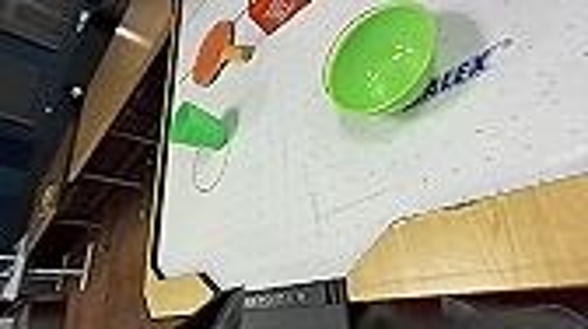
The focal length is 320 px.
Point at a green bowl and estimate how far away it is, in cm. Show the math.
Position in the image: (383, 57)
Endpoints: (330, 59), (432, 59)
Span in the image = 432 − 330 = 102 px
Actual span ≈ 10.0 cm
Depth = focal length × actual span / span in the image = 320 × 10.0 / 102 = 31.4 cm
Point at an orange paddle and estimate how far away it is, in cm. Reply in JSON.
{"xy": [218, 50], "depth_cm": 66.2}
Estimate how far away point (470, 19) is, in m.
0.290
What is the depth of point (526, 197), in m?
0.221
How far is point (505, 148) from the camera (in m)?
0.244
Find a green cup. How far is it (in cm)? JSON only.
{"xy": [197, 131], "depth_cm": 52.6}
